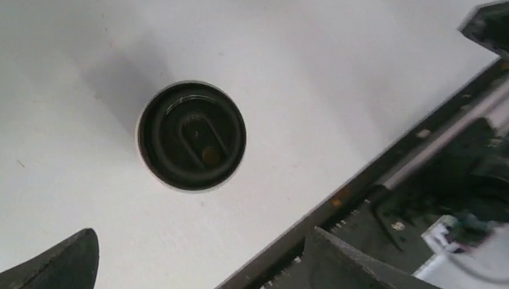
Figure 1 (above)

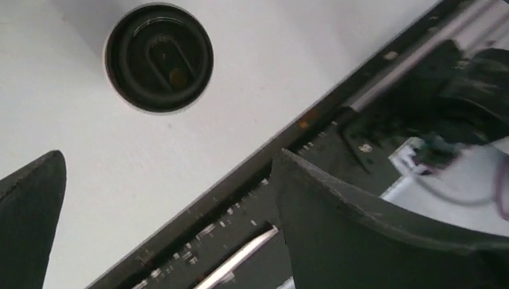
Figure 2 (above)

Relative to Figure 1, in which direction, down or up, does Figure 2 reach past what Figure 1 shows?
down
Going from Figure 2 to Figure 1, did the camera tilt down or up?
up
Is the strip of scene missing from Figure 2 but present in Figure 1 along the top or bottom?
top
